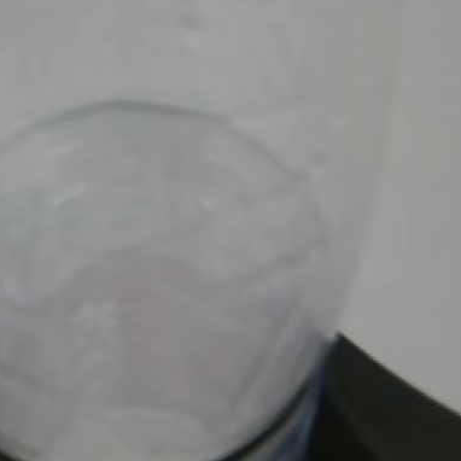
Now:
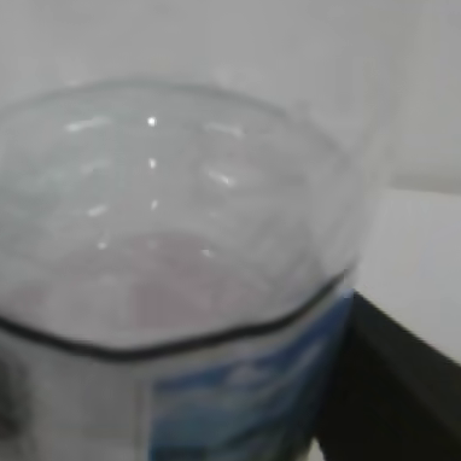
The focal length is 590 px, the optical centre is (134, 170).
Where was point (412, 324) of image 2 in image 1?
out of view
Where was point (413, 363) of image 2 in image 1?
on the gripper
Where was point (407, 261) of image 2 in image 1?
out of view
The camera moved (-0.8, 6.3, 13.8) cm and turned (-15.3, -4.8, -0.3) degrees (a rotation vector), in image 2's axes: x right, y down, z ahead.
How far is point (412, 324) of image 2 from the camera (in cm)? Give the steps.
In image 1: out of view, so can't triangulate
Depth ≈ 22.3 cm
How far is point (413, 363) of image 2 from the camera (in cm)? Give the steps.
In image 1: it moves with the camera, so can't triangulate
Depth ≈ 8.2 cm
